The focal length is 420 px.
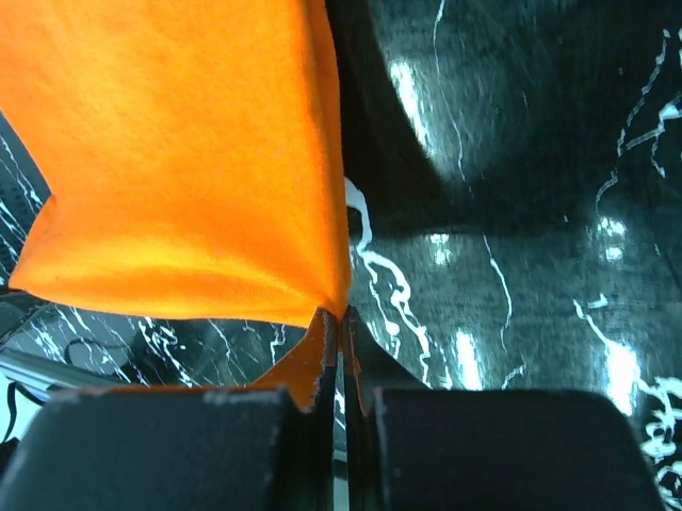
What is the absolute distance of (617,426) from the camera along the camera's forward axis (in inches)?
1.27

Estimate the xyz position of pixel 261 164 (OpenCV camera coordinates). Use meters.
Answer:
(-0.033, -0.038, 0.165)

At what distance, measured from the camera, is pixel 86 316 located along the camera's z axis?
37.8cm

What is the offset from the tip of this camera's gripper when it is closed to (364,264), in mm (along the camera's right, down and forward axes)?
(10, -17, 35)

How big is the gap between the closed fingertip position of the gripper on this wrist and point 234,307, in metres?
0.061

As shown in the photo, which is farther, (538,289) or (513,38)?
(538,289)

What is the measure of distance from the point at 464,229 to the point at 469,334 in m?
0.050

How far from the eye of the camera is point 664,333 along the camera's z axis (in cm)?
13.6

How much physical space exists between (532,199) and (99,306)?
218 mm

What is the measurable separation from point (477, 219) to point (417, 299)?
0.048 m

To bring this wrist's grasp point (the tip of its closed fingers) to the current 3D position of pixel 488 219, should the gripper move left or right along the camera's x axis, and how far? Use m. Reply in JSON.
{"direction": "right", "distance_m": 0.052}

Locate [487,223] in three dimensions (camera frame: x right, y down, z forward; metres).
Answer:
(0.050, -0.013, 0.147)

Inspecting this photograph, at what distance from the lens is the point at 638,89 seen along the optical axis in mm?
107

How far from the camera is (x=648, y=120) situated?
110 mm

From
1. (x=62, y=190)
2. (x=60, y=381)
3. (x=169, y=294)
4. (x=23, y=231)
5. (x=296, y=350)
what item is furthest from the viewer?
(x=60, y=381)

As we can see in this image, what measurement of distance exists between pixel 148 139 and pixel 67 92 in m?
0.055

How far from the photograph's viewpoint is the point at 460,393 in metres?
0.034

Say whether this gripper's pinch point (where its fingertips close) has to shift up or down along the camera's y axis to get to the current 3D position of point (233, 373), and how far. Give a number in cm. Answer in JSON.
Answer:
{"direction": "down", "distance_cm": 6.1}

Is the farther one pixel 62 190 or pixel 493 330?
pixel 62 190

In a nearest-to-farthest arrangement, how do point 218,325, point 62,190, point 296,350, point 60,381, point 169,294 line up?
point 296,350 → point 169,294 → point 62,190 → point 218,325 → point 60,381

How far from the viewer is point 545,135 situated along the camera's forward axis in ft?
0.405

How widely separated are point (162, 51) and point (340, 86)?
0.248ft

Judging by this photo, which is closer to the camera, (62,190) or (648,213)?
(648,213)

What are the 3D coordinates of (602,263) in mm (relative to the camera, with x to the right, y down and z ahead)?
(84, 1, 134)

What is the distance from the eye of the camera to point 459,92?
12.9 cm

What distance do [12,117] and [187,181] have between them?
126 millimetres

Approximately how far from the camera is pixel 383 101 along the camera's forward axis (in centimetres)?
14.2
